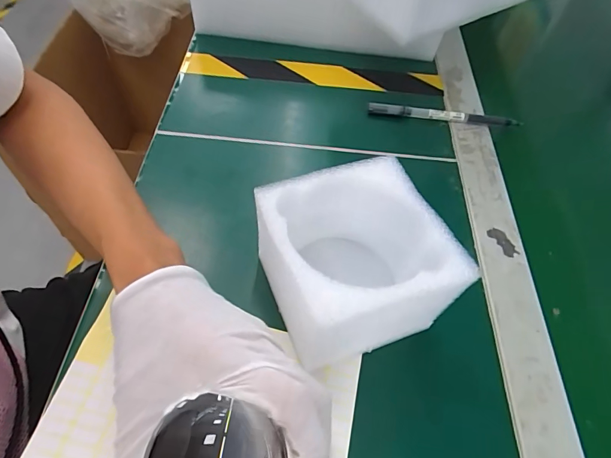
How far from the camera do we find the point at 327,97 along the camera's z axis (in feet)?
1.501

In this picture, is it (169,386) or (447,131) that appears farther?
(447,131)

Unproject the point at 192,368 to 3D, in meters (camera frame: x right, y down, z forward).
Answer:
(-0.058, 0.072, 0.197)

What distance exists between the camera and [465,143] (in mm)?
411

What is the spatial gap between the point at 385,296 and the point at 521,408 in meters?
0.148

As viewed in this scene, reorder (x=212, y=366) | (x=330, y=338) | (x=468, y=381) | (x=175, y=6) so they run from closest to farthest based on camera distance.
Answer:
(x=212, y=366), (x=330, y=338), (x=468, y=381), (x=175, y=6)

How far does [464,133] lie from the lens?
419 mm

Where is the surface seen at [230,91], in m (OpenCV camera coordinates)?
(-0.093, -0.169, 0.473)

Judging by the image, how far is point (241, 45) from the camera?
497 mm

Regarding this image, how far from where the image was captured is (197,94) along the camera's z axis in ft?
1.604

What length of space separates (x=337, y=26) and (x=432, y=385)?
38.7cm

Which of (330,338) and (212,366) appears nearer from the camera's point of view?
(212,366)

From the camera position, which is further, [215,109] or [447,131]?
[215,109]

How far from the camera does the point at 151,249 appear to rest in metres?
0.259

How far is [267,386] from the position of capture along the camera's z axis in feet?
0.613

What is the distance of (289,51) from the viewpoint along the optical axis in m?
0.482

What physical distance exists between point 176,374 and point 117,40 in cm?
115.1

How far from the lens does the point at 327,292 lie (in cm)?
20.7

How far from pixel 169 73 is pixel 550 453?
4.064 ft

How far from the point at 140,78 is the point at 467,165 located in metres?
1.125

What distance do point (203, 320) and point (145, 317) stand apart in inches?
1.28

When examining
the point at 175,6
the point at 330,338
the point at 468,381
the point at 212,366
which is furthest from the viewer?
the point at 175,6

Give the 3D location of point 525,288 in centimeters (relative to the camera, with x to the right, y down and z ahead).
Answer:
(17.7, 4.8, 32.5)
